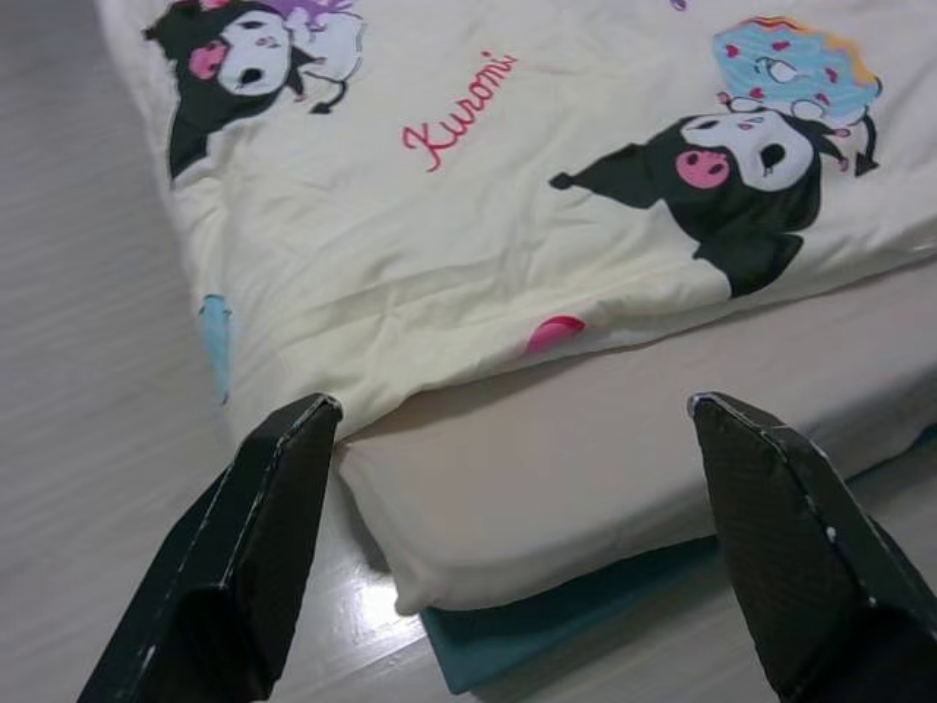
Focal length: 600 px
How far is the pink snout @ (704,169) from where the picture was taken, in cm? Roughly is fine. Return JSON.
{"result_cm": 46}

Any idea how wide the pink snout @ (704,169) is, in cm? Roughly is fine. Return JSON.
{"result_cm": 4}

